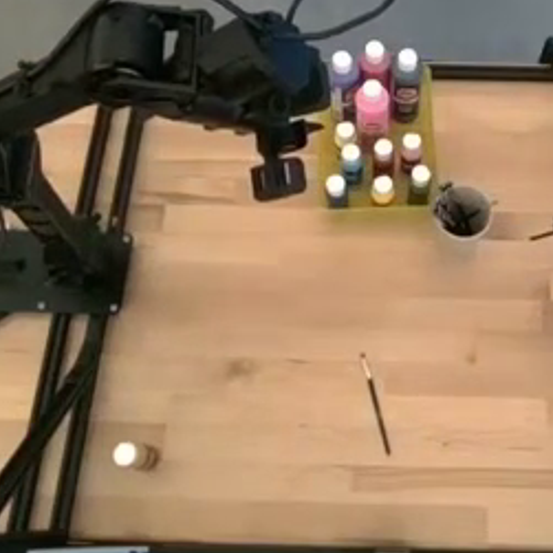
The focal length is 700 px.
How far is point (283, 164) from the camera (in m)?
0.65
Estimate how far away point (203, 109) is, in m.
0.58
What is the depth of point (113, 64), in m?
0.52
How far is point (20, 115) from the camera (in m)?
0.59
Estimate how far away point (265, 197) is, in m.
0.67
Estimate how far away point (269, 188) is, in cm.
66.1
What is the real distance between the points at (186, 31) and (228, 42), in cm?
4.6
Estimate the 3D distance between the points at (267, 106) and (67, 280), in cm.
48.6
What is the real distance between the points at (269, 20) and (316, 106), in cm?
10.0
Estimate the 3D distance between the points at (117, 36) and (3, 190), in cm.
25.1
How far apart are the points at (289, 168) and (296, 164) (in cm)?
0.8
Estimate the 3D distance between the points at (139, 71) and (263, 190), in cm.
17.7
